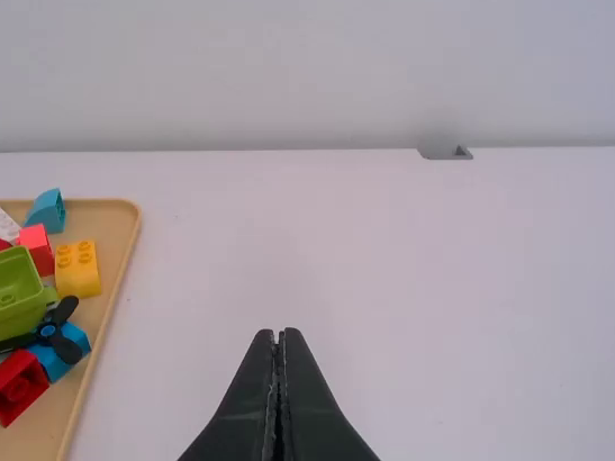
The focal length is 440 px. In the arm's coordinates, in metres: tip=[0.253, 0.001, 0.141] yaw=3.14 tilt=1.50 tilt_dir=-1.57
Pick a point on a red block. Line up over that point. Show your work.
Red block: at (17, 382)
Going straight down, the gripper lands: below the image
Gap right in the image: about -0.155 m
Gap up in the image: about 0.106 m
Image right, in the arm's axes = (cos(yaw), sin(yaw)) = (cos(3.14), sin(3.14)) = (-1.000, 0.002)
Image up, in the arm's axes = (-sin(yaw), cos(yaw)) = (-0.002, -1.000)
Move = gap right * image right + gap up * image up = -0.155 * (-1.000, 0.002) + 0.106 * (-0.002, -1.000) = (0.155, -0.106) m
Target = tip + move = (0.253, 0.001) + (0.155, -0.106) = (0.408, -0.105) m
Length of the move = sqrt(0.155^2 + (-0.106)^2) = 0.188 m
Lined up already (within 0.02 m)? 0.188 >= 0.02, so no
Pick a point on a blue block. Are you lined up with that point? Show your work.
Blue block: at (56, 368)
Going straight down, the gripper lands: below the image
Gap right in the image: about -0.140 m
Gap up in the image: about 0.124 m
Image right, in the arm's axes = (cos(yaw), sin(yaw)) = (cos(3.14), sin(3.14)) = (-1.000, 0.002)
Image up, in the arm's axes = (-sin(yaw), cos(yaw)) = (-0.002, -1.000)
Move = gap right * image right + gap up * image up = -0.140 * (-1.000, 0.002) + 0.124 * (-0.002, -1.000) = (0.140, -0.124) m
Target = tip + move = (0.253, 0.001) + (0.140, -0.124) = (0.393, -0.123) m
Length of the move = sqrt(0.140^2 + (-0.124)^2) = 0.187 m
Lined up (within 0.02 m)? 0.187 >= 0.02, so no
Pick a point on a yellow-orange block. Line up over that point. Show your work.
Yellow-orange block: at (77, 264)
Going straight down, the gripper lands: below the image
Gap right in the image: about -0.158 m
Gap up in the image: about 0.213 m
Image right, in the arm's axes = (cos(yaw), sin(yaw)) = (cos(3.14), sin(3.14)) = (-1.000, 0.002)
Image up, in the arm's axes = (-sin(yaw), cos(yaw)) = (-0.002, -1.000)
Move = gap right * image right + gap up * image up = -0.158 * (-1.000, 0.002) + 0.213 * (-0.002, -1.000) = (0.158, -0.213) m
Target = tip + move = (0.253, 0.001) + (0.158, -0.213) = (0.411, -0.212) m
Length of the move = sqrt(0.158^2 + (-0.213)^2) = 0.265 m
Lined up already (within 0.02 m)? 0.265 >= 0.02, so no
